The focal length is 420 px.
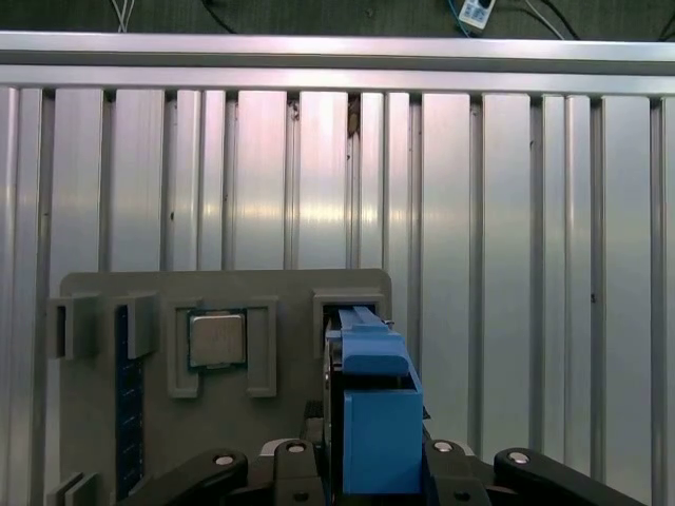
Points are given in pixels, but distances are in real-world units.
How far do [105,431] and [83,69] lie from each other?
0.234 m

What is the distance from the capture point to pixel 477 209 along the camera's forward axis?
0.274 metres

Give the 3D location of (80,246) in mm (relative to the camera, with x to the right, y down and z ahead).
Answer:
(-165, -8, 269)

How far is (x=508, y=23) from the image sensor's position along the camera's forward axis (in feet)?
3.757

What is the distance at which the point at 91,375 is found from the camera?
259mm

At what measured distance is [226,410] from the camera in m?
0.258

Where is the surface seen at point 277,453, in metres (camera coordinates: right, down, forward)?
(-0.015, 0.052, 0.110)

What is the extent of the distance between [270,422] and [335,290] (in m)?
0.092

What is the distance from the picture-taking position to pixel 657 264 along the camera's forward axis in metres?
0.274

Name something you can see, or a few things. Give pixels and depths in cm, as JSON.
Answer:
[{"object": "holder tray", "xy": [212, 291], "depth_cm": 25.9}, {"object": "processor chip", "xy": [218, 339], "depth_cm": 25.1}, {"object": "memory stick", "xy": [128, 421], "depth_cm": 24.2}]

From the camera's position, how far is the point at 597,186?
0.276 m

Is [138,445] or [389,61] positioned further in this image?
[389,61]

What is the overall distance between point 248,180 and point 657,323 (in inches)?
11.20

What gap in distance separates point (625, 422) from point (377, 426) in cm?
24.6

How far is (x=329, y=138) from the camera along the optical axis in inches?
10.74

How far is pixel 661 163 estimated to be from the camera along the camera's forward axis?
0.907 ft
